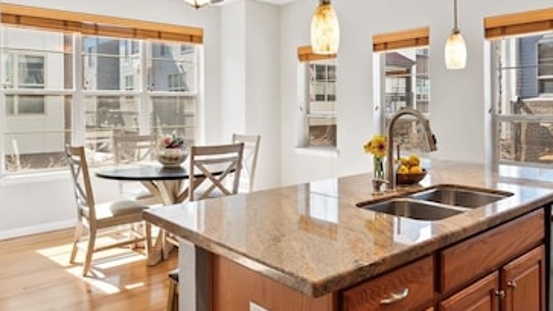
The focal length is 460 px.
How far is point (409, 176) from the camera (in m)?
2.385
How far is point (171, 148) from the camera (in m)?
4.082
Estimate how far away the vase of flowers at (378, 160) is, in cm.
242.6
